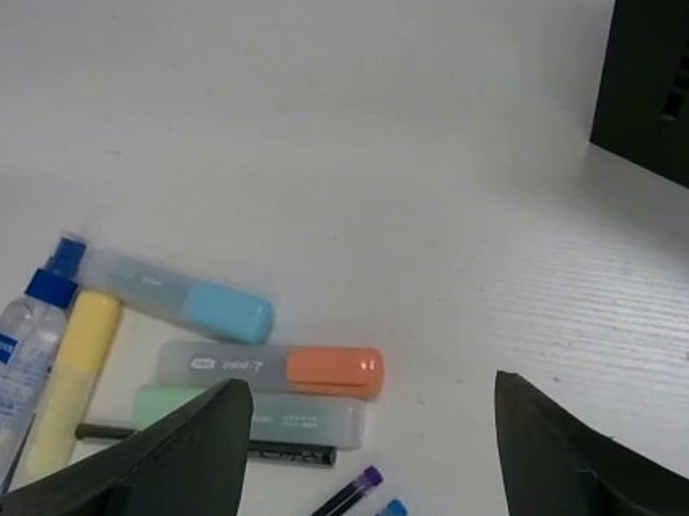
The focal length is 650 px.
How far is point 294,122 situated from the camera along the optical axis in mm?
373

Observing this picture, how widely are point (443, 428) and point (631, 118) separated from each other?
0.539 ft

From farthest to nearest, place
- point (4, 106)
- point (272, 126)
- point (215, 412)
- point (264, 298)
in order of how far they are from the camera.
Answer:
point (4, 106), point (272, 126), point (264, 298), point (215, 412)

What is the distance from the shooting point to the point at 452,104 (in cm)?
35.1

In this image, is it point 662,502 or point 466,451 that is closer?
point 662,502

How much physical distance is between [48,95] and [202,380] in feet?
0.745

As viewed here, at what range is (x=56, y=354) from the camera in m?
0.358

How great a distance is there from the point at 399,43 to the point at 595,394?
0.220m

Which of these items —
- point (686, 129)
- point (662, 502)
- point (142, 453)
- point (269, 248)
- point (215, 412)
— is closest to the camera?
point (662, 502)

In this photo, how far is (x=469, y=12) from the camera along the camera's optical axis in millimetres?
367

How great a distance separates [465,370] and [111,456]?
225mm

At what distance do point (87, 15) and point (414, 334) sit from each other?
0.308 metres

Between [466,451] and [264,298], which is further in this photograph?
[264,298]

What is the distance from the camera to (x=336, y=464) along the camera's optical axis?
11.93 inches

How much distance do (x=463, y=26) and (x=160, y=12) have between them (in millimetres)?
194

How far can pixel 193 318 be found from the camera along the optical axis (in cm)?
33.3

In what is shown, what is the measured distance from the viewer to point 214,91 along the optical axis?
1.297ft

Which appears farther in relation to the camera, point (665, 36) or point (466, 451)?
point (466, 451)

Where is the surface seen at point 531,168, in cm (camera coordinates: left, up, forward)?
(-9.6, 4.6, 32.7)

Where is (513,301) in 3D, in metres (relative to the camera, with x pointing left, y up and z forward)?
(-0.082, -0.021, 0.306)

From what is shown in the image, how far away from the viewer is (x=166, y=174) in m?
0.385

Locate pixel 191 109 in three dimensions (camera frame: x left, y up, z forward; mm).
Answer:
(90, 87, 395)

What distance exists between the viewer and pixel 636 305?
0.953 ft
